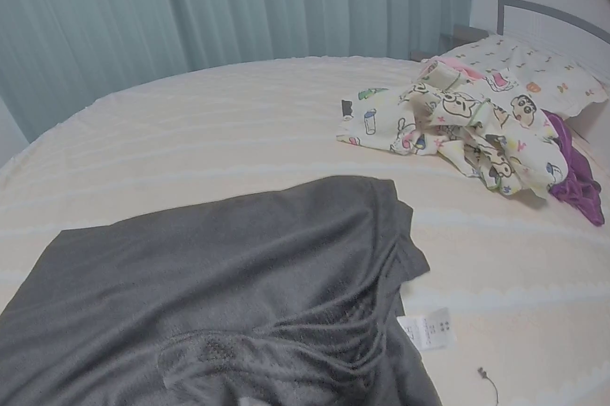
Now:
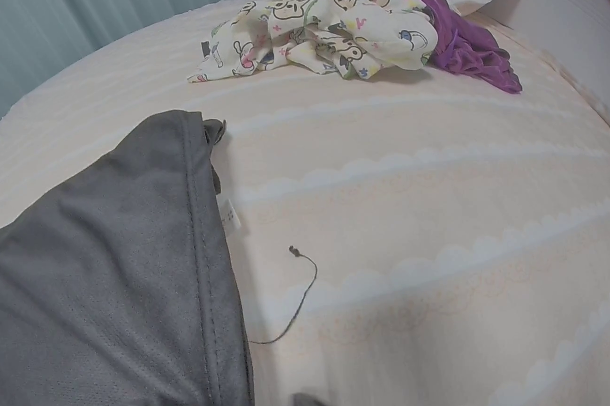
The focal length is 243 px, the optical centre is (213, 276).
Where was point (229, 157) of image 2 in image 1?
[412, 248]
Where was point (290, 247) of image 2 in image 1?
[480, 368]
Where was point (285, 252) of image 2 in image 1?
[473, 371]
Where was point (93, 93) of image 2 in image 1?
[209, 114]
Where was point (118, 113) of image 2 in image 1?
[254, 146]
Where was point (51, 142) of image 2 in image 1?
[162, 149]
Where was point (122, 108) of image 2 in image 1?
[257, 141]
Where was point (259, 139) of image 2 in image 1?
[436, 237]
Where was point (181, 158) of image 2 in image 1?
[369, 234]
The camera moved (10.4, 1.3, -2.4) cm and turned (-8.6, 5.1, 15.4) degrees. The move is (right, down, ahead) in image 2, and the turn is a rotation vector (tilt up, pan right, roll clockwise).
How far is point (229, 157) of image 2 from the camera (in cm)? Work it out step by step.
In image 1: (412, 248)
Lens distortion: too large to triangulate
Estimated depth ≈ 17.2 cm
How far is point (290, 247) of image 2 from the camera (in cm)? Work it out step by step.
In image 1: (480, 368)
Lens distortion: too large to triangulate
Estimated depth ≈ 12.7 cm
